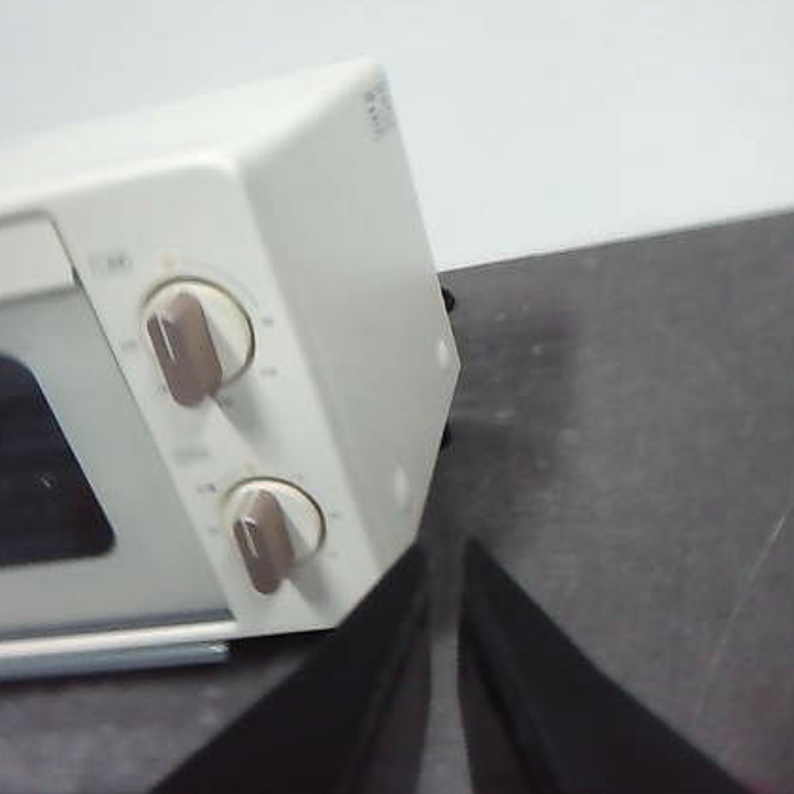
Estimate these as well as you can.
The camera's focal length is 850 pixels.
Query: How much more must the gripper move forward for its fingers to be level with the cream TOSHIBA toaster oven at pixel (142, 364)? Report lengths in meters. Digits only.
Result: 0.157
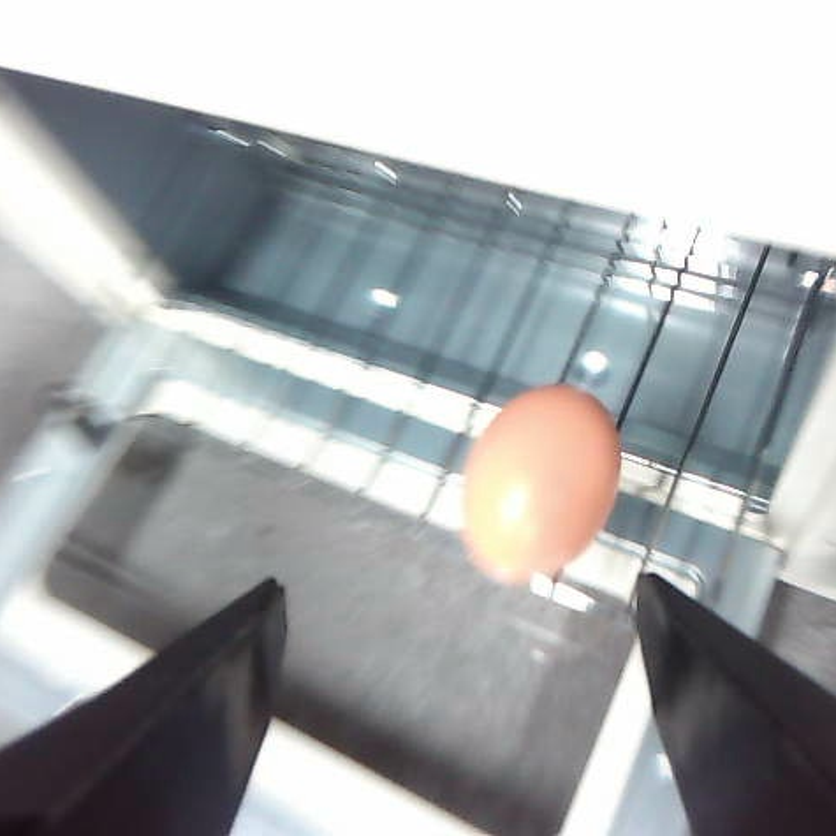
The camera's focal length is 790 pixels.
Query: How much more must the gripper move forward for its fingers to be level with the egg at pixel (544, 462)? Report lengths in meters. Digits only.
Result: 0.112
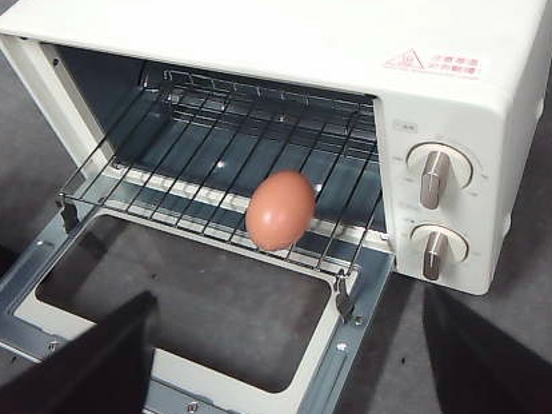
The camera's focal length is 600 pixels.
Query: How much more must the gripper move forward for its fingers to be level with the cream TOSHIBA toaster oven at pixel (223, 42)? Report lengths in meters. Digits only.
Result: 0.261
